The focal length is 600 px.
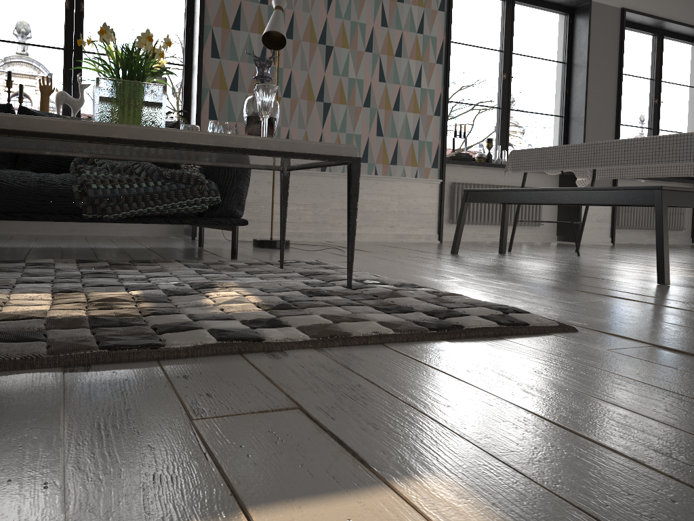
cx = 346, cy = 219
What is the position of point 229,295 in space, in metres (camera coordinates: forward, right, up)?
(1.75, -0.34, -0.22)

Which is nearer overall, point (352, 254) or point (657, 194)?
point (352, 254)

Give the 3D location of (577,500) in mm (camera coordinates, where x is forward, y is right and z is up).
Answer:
(627, 241, -294)

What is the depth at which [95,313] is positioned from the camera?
1.41m

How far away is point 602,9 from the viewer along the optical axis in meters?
6.52

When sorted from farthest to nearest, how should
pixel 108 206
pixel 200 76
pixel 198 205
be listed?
pixel 200 76 > pixel 198 205 > pixel 108 206

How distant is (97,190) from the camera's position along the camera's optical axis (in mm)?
2776

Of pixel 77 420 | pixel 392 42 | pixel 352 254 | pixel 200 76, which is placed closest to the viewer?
pixel 77 420

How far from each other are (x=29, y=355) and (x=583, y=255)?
433 centimetres

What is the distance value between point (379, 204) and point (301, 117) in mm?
1051

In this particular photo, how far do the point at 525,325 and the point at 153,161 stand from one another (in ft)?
5.26

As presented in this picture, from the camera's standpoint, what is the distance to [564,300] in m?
2.13

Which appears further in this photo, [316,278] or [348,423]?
[316,278]

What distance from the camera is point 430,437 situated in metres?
0.78

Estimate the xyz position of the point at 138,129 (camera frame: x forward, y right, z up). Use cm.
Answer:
(172, -60, 26)

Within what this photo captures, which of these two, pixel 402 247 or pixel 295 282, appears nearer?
pixel 295 282

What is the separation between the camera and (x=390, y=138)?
5444mm

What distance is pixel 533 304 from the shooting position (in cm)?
199

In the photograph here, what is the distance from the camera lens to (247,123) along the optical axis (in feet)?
7.90

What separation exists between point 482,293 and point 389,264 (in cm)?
106

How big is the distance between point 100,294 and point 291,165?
3.18 ft

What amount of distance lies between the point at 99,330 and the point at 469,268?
2.28 meters

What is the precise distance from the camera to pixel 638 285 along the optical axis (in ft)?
8.75
